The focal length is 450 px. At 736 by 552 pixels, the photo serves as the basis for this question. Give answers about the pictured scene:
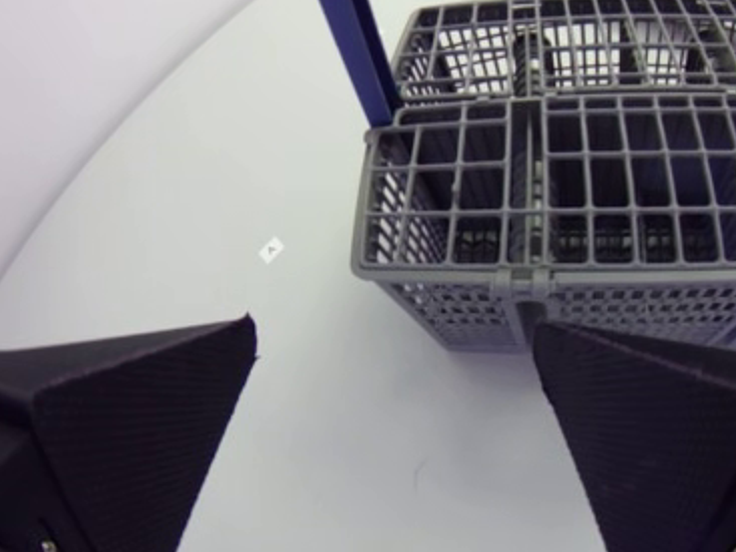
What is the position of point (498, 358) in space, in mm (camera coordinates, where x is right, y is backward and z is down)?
(71, -242, 47)

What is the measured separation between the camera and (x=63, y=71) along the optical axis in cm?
43.8

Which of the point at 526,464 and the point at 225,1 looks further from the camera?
the point at 225,1

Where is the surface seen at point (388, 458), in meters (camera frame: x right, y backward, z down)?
(0.010, -0.243, 0.104)

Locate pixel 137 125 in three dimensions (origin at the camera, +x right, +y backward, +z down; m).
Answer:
(-0.296, -0.501, -0.180)

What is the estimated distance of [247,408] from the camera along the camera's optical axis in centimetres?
28.9

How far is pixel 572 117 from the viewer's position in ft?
0.480

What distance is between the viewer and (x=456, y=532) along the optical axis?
213 millimetres

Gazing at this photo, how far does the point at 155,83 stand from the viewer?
0.534 m

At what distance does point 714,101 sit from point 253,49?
474mm

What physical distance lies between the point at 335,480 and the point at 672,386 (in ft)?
0.753

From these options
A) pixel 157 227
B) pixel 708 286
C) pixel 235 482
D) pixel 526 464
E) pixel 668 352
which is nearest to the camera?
pixel 668 352

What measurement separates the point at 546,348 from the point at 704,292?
0.242 ft

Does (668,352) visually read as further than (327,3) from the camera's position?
No

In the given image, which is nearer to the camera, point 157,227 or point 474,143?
point 474,143

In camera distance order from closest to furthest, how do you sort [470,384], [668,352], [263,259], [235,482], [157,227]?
[668,352] < [470,384] < [235,482] < [263,259] < [157,227]

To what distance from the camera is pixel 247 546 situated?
0.250 m

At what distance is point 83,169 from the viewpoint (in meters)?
0.520

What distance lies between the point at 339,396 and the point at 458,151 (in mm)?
168

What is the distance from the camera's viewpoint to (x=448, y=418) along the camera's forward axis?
0.787 ft

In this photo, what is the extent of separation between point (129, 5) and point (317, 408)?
0.524m

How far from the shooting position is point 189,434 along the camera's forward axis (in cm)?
8.2

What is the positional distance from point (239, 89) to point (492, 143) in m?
0.363
